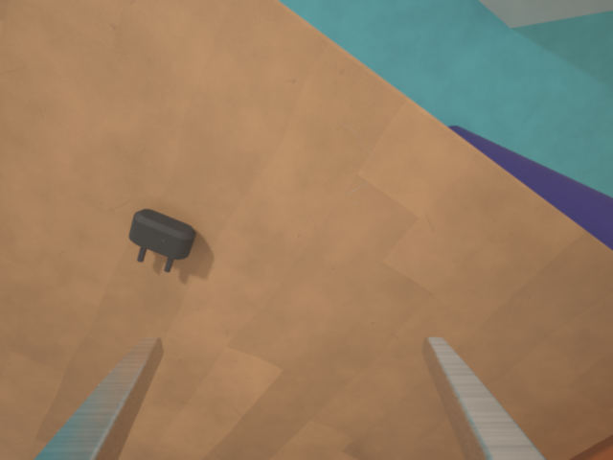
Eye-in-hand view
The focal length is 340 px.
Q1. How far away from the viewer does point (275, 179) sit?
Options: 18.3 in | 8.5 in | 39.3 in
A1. 8.5 in

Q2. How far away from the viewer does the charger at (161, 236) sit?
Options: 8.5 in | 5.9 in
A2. 8.5 in

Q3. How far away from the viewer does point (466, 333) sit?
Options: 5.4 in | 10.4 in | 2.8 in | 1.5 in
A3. 10.4 in

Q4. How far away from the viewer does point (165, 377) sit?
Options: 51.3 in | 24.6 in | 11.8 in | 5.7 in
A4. 11.8 in

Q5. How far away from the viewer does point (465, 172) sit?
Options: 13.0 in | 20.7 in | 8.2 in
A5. 8.2 in

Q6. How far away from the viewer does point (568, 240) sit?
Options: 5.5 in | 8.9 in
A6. 8.9 in

